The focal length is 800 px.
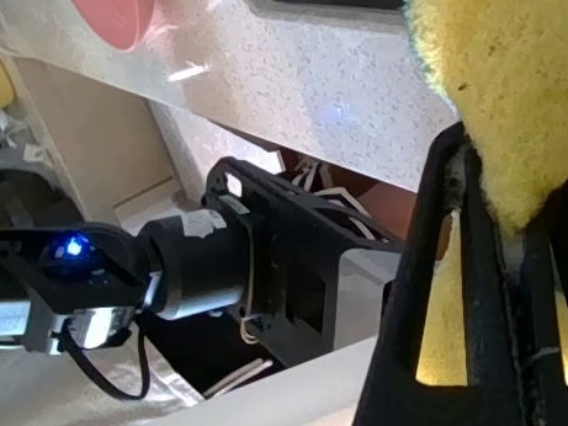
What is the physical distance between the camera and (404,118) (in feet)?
1.418

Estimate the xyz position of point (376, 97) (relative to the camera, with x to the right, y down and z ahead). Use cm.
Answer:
(5.3, -6.5, 44.8)

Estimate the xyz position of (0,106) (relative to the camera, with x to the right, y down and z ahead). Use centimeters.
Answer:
(-50.0, -19.4, 152.8)

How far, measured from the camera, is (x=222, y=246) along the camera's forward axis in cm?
71.0

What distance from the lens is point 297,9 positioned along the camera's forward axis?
0.494 meters

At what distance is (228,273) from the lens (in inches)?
27.95

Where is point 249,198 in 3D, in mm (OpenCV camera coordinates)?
(-29, -13, 739)

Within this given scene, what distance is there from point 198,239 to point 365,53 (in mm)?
313

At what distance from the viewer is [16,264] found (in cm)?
61.1

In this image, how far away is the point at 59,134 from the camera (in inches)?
58.39

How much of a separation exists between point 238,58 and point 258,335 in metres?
0.296

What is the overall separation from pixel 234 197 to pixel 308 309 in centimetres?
14.2

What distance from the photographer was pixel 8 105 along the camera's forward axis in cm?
153.4

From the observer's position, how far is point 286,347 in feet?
2.387

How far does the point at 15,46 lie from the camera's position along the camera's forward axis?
1.270m
